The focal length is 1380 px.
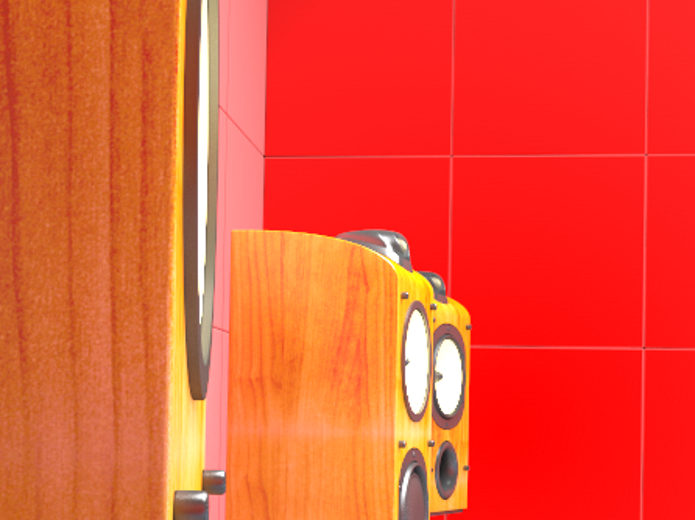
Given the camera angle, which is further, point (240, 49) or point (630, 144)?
point (630, 144)

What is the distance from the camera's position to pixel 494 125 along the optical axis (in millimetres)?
3664

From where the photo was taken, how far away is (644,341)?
356 cm

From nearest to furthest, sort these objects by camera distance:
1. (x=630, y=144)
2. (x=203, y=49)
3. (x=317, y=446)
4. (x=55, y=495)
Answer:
(x=55, y=495), (x=203, y=49), (x=317, y=446), (x=630, y=144)

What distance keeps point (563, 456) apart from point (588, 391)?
180 millimetres

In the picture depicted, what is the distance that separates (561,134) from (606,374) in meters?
0.63

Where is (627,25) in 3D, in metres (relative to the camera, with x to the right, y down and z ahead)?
(0.72, -0.60, 3.66)

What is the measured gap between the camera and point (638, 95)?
363 centimetres

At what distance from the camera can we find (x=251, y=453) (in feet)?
5.87

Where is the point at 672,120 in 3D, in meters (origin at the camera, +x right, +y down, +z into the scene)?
(0.83, -0.35, 3.61)

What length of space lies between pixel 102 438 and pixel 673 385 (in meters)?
3.34

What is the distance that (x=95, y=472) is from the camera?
324 millimetres

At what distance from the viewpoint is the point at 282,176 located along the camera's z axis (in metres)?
3.71

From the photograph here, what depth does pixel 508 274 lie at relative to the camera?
3613 millimetres

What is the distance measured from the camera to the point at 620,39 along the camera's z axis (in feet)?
12.0

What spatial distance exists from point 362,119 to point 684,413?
3.73 ft

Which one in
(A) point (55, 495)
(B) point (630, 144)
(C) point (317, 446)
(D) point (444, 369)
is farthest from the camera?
(B) point (630, 144)

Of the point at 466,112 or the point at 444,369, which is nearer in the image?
the point at 444,369

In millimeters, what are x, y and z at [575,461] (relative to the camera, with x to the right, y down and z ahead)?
(588, 519, 3535)

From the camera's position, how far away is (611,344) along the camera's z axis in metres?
3.56

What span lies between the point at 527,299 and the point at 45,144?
331 cm

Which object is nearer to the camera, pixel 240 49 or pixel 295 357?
pixel 295 357

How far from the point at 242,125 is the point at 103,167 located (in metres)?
3.10
